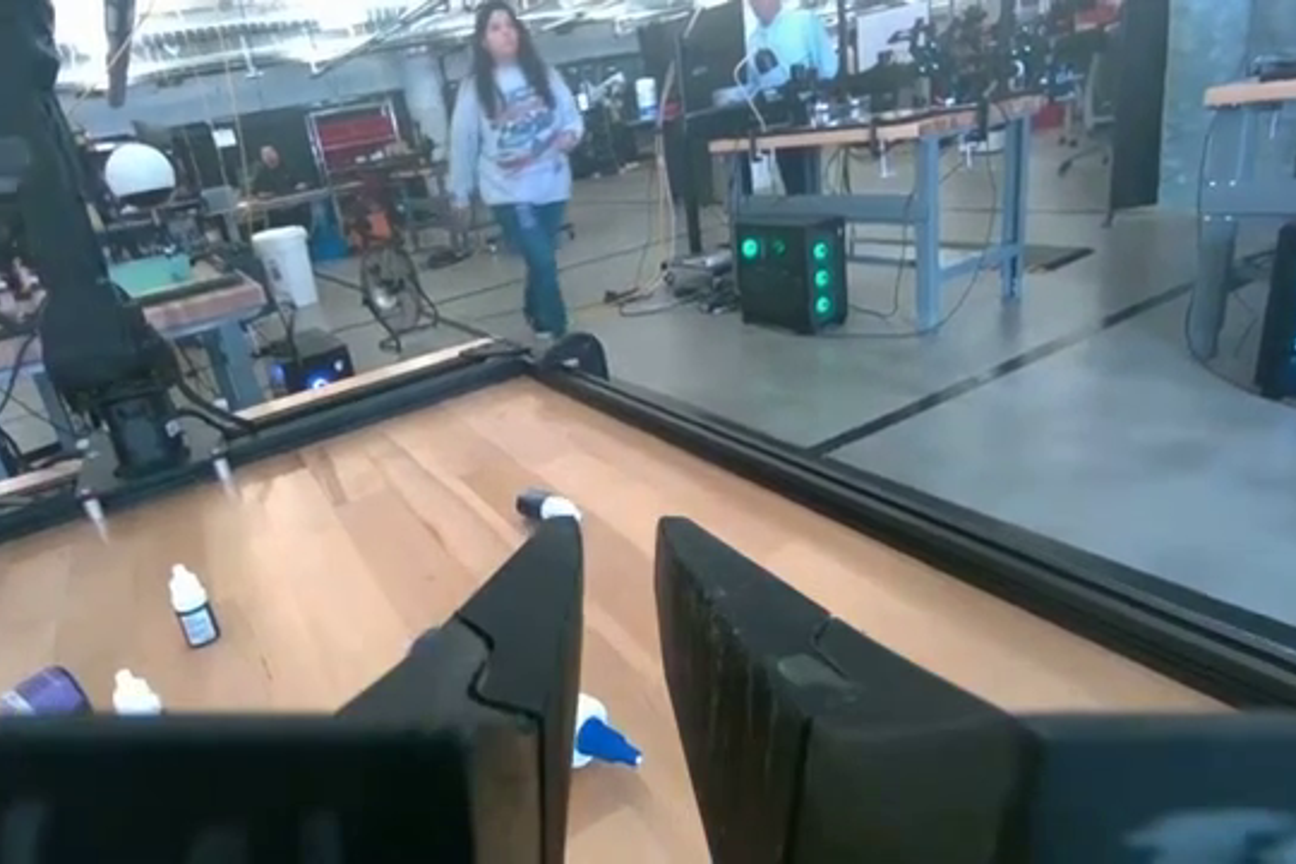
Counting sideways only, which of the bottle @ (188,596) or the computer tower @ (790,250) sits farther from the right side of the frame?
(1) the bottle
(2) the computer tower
1
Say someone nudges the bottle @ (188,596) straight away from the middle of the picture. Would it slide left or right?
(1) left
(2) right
1
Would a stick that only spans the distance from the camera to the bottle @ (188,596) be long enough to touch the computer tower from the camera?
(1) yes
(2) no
2
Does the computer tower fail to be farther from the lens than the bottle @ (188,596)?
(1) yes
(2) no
2
